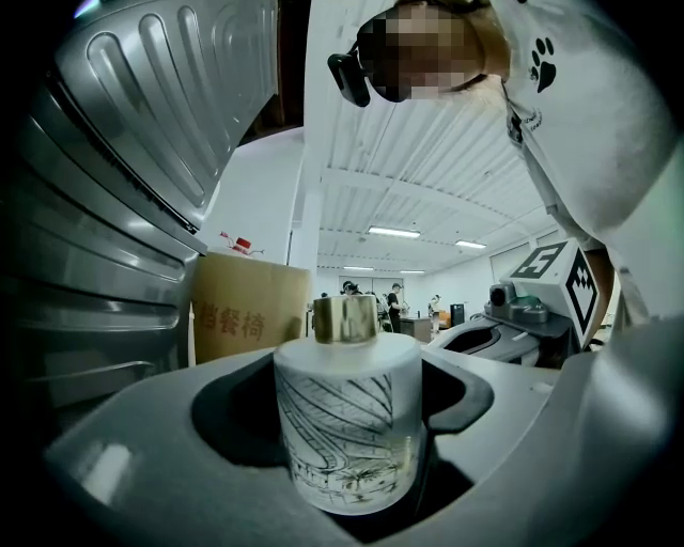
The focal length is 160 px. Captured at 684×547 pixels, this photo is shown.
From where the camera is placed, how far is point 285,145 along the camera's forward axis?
135.4cm

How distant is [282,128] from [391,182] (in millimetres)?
1611

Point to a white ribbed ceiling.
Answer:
[426, 203]

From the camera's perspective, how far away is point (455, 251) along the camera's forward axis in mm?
4459

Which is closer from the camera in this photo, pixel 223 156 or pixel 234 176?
pixel 223 156

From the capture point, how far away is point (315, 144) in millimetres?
1436

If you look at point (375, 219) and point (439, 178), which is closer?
point (439, 178)

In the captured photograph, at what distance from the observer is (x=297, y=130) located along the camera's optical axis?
1.341m

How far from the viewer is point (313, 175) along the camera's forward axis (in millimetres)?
1876

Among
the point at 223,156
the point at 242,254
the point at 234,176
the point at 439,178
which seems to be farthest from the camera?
the point at 439,178

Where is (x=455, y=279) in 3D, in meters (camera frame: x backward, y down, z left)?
(-4.922, 0.305, -3.855)

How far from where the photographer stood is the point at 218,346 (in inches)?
17.05

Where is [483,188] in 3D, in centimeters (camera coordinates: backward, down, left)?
(-206.5, -140.5, -238.2)

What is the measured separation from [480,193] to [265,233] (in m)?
3.380

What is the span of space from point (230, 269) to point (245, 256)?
0.070 m

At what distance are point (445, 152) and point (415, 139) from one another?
1.554 ft

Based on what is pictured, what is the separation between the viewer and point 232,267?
0.500 meters

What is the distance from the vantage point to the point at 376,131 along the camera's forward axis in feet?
4.839
